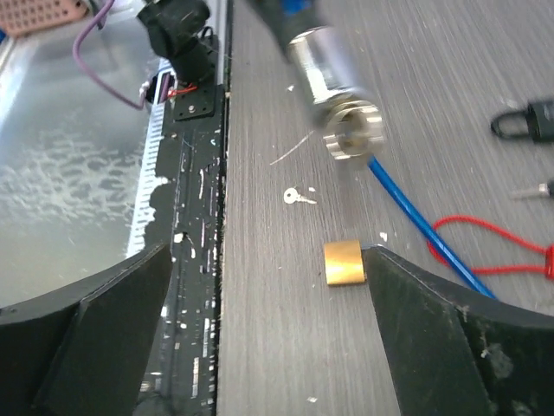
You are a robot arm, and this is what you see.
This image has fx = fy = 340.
> Ignoring left-right and up-down, how far ahead of the fingers along the gripper's axis is the small key at <291, 197>, in centimeters?
21.0
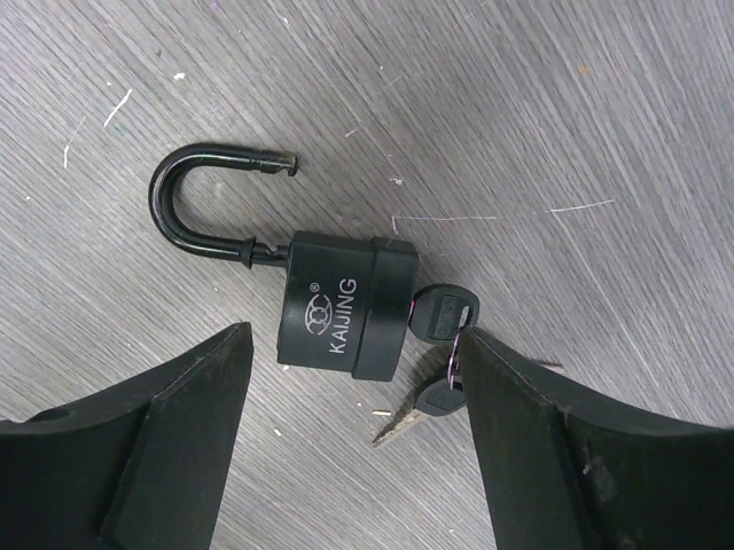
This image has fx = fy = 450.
> Ignoring left-right and up-down, how far ahead of the fingers along the gripper's axis is the padlock at <348, 300>, in centimeters?
1.9
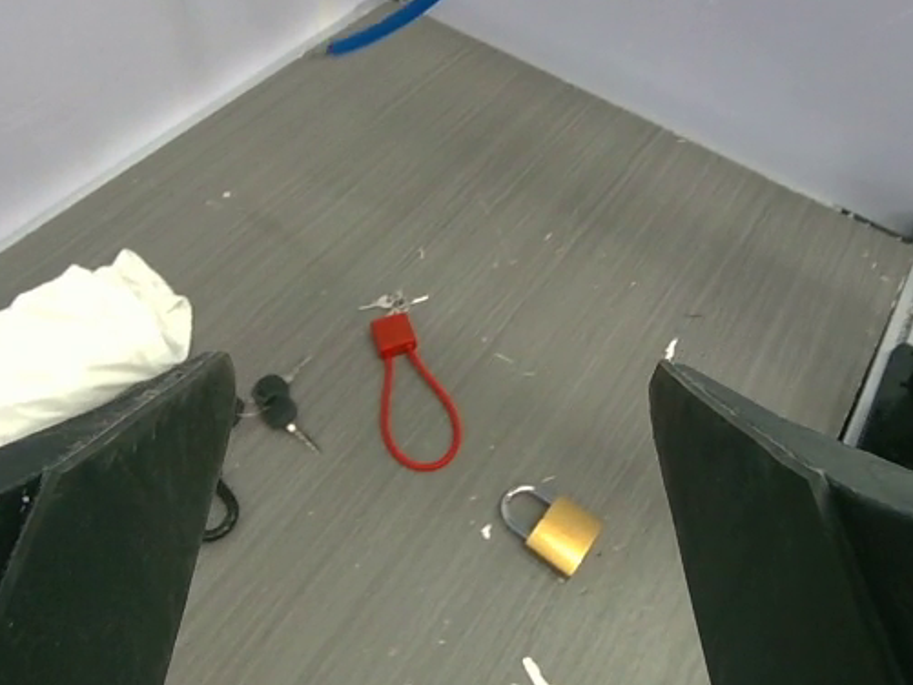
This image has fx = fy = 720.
> Ignoring left-right and up-down, how far ahead of the fingers along the gripper's axis is the brass padlock, in centimeters?
10.9
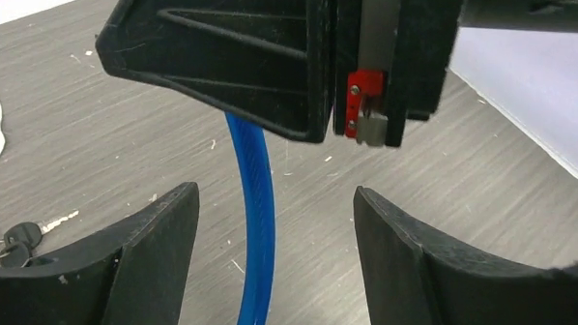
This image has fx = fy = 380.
> Ignoring left-right and up-down, how far ahead of the fingers along the gripper's axis is the key at <14, 255>, in centimeters?
5.5
